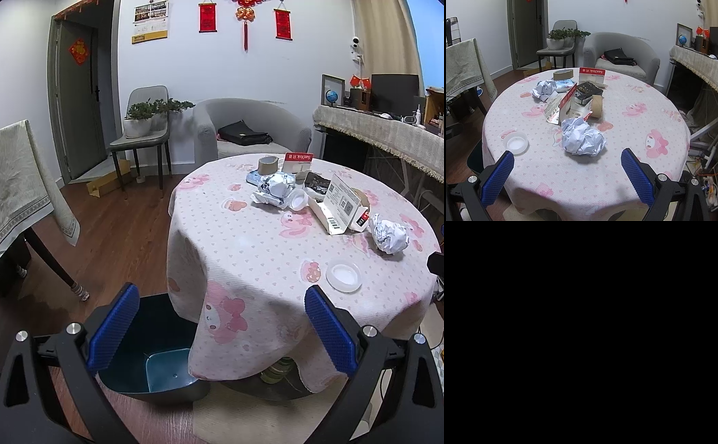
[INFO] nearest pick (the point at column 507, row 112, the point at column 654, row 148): The point at column 654, row 148
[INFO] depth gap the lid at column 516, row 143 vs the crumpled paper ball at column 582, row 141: 2.9 cm
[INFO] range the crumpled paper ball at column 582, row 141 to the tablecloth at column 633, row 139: 10.0 cm
